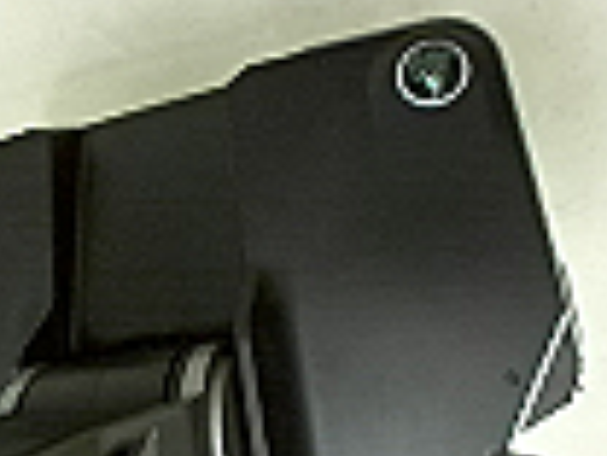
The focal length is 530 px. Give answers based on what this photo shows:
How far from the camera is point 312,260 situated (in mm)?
417

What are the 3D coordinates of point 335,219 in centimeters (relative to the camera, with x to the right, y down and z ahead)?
(2.4, -0.7, 42.0)

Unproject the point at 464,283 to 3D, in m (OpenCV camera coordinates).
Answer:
(0.115, 0.040, 0.396)

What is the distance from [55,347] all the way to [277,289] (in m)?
0.216

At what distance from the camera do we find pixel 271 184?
0.435 meters

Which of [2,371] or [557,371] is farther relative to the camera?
[2,371]

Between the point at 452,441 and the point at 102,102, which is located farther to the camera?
the point at 102,102

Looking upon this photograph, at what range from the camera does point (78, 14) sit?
0.797 meters

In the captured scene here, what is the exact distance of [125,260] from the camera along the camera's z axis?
0.491 meters

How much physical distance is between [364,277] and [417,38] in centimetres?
19.4

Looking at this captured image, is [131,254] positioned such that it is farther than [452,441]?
Yes

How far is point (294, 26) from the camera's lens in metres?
0.750

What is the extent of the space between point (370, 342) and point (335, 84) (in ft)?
0.683

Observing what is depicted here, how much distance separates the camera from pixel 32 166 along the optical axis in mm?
501

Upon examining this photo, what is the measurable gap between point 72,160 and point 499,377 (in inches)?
17.11

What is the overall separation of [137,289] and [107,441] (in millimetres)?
249

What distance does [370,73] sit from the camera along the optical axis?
43.4cm

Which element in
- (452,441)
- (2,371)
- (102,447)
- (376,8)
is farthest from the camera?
(376,8)

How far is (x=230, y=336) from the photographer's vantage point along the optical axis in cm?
42.7

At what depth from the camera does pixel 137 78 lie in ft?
2.503

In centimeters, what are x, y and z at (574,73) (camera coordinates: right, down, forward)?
(31.4, -18.1, 65.3)

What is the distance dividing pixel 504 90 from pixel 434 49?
0.060 m

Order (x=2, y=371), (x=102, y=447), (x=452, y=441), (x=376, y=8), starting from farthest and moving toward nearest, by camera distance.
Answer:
(x=376, y=8)
(x=2, y=371)
(x=452, y=441)
(x=102, y=447)
